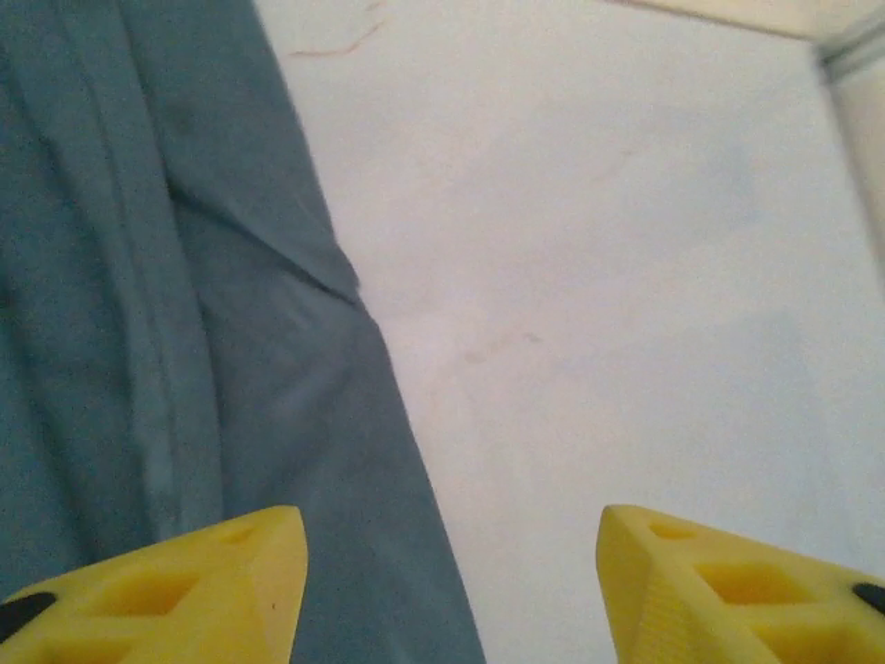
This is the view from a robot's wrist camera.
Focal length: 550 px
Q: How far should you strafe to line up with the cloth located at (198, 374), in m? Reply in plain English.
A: The TCP must translate sideways to align with the cloth located at (198, 374), by 0.099 m left.
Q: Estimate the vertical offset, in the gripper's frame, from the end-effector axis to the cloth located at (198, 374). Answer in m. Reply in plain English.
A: For the arm to point straight at the cloth located at (198, 374), its up/down shift in the end effector's frame is 0.035 m down.
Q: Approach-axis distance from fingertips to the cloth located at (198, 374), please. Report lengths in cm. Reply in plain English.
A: The forward offset of the cloth located at (198, 374) from the gripper's fingertips along the approach axis is 11.4 cm.
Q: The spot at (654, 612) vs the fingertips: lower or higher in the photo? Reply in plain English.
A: The spot at (654, 612) is lower in the photo.
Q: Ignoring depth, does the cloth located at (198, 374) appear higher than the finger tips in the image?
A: Yes.
